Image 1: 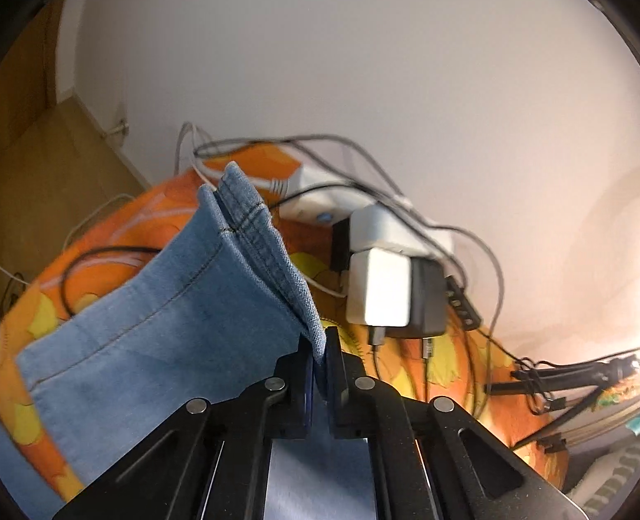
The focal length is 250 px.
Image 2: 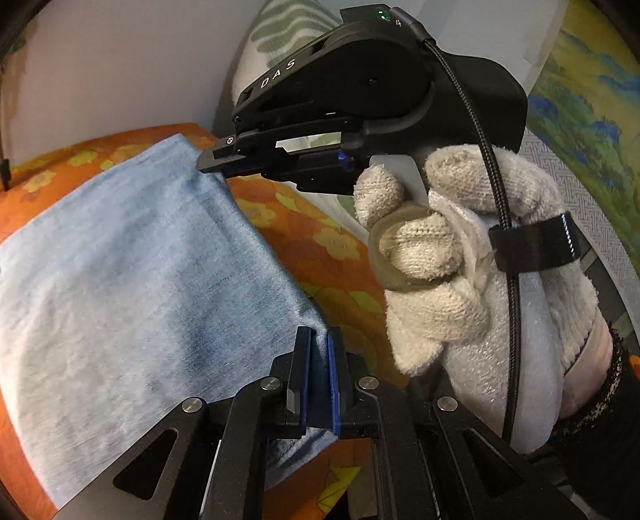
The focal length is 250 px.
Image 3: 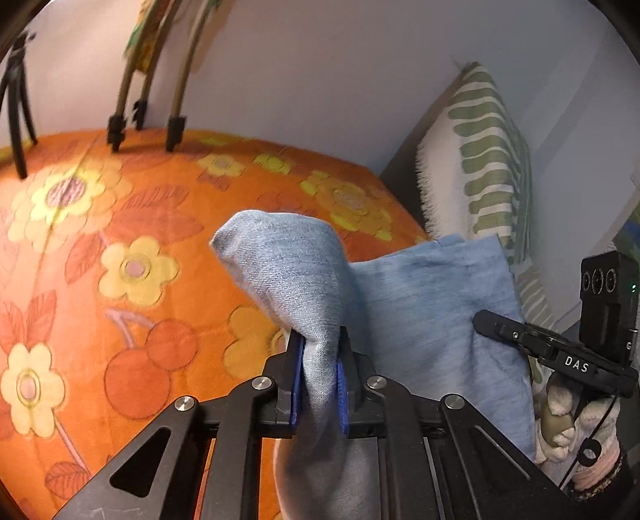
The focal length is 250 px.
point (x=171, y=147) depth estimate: 255 mm
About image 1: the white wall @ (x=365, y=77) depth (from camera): 183 mm
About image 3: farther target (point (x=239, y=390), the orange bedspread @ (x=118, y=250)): the orange bedspread @ (x=118, y=250)
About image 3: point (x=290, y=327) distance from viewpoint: 107 mm
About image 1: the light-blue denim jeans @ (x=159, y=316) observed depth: 121 mm
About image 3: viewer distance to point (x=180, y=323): 143 mm
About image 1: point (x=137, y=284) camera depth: 126 mm
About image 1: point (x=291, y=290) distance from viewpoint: 100 mm
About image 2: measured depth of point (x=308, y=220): 332 mm
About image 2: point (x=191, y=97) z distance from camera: 410 mm
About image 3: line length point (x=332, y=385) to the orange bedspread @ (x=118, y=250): 181 mm
